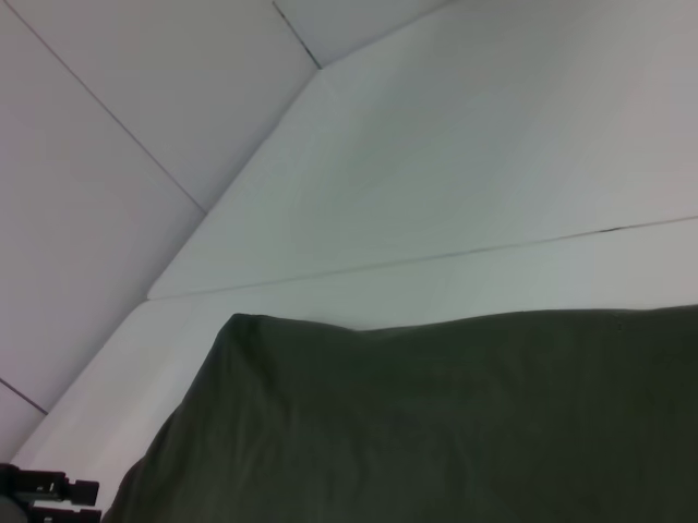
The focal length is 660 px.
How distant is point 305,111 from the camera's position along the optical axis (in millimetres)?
1204

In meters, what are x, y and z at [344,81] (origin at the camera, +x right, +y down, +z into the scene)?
(-0.021, -0.329, 1.194)

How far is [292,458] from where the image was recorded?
49.5cm

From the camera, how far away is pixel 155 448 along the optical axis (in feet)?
1.95

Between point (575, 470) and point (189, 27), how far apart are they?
1.04m

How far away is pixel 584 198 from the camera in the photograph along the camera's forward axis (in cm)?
54.5

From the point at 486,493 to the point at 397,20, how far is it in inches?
38.80

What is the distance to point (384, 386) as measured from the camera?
19.63 inches

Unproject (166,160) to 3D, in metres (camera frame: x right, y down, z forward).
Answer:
(-0.316, -0.172, 1.108)

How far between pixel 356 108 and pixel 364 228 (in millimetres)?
371

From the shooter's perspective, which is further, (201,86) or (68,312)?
(201,86)

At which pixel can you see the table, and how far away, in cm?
[436,251], 62.0 cm

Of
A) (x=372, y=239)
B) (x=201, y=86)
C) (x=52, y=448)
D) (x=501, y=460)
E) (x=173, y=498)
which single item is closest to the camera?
(x=501, y=460)

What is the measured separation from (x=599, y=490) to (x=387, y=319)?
275mm

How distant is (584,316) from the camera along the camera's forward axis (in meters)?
0.43

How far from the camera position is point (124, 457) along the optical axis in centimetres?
70.2

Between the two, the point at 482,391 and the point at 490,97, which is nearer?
the point at 482,391

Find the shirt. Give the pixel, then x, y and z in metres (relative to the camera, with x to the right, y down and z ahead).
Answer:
[437,425], at (0.055, 0.108, 0.439)

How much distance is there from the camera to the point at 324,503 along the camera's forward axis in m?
0.45
